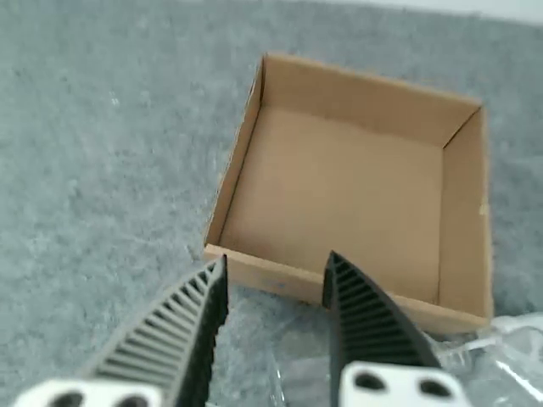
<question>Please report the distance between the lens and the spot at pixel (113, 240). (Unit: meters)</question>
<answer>0.260m</answer>
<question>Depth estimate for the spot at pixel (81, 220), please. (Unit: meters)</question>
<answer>0.266m</answer>
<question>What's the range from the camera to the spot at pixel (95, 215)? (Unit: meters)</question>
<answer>0.267m</answer>
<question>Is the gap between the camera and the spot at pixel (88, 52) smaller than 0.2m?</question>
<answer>no</answer>
